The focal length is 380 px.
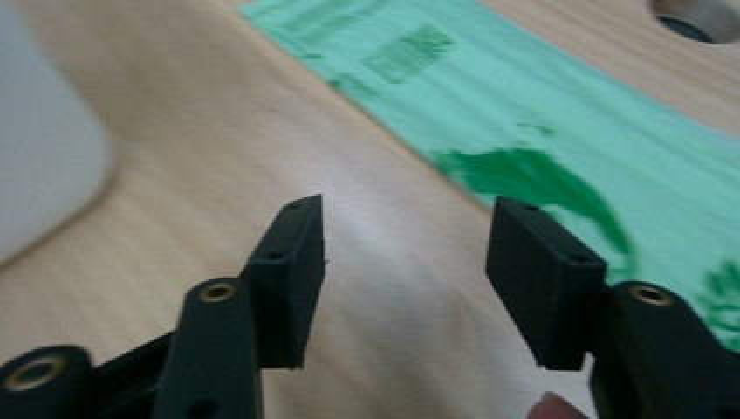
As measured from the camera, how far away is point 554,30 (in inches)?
7.72

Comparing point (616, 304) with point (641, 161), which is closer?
point (616, 304)

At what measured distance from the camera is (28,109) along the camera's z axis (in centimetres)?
10.6

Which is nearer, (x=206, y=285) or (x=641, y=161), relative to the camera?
(x=206, y=285)

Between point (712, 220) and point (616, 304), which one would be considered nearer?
point (616, 304)

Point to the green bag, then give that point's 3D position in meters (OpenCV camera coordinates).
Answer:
[559, 131], at (0.081, -0.034, 0.161)

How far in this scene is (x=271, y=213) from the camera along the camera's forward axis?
0.137 meters

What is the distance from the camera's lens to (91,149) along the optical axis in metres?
0.128

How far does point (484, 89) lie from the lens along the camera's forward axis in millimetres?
172

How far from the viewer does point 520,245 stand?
8.4 centimetres

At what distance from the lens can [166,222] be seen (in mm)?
134

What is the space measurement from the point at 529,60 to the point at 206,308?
0.601ft

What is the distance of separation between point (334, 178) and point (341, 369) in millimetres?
68

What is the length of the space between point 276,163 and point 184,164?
3.6 cm

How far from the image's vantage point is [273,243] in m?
0.077

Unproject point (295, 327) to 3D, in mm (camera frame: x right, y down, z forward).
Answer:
(-14, 23, 74)

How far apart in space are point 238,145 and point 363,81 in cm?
6.4

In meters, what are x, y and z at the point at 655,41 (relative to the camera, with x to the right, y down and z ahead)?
(0.148, -0.087, 0.194)
